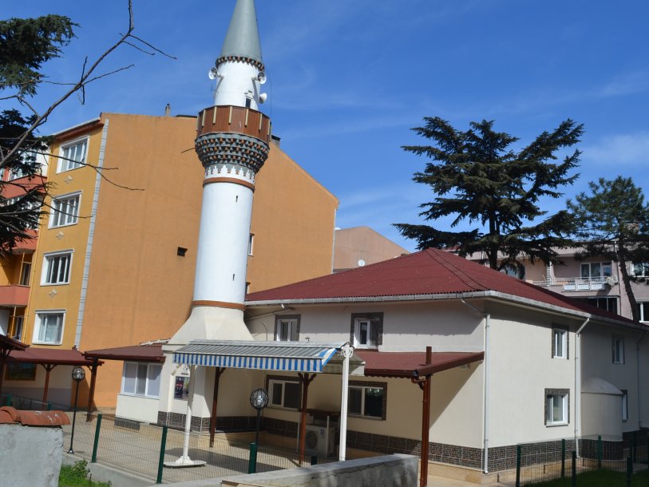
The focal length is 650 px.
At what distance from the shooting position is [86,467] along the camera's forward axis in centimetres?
1570

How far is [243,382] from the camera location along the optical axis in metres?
22.4

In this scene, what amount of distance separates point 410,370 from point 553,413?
7.49m

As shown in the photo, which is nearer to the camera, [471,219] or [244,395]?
[244,395]

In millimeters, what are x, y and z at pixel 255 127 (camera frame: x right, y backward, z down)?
(-2565, -24012, -4299)

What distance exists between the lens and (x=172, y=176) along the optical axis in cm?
3380

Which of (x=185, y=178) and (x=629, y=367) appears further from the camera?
(x=185, y=178)

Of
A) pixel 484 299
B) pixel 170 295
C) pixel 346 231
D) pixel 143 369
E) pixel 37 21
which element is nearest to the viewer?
pixel 484 299

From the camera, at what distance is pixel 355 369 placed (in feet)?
46.8

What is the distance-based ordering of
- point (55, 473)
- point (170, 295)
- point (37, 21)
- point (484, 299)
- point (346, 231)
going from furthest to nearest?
point (346, 231) > point (170, 295) > point (37, 21) > point (484, 299) > point (55, 473)

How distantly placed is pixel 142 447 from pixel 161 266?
1802 cm

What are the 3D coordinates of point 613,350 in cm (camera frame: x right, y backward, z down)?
(1092, -2405, 403)

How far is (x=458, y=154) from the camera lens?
33.7m

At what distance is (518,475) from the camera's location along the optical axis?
14889mm

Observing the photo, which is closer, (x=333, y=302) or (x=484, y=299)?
(x=484, y=299)

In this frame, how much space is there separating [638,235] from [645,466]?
70.3ft

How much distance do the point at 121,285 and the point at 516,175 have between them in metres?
20.6

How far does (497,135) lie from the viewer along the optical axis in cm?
3361

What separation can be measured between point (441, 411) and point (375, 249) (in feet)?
124

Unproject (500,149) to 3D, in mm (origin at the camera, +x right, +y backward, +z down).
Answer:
(9331, -34004, -4983)

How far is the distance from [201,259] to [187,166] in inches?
496

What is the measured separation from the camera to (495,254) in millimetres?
34106

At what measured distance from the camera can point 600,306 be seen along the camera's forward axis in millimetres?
47303
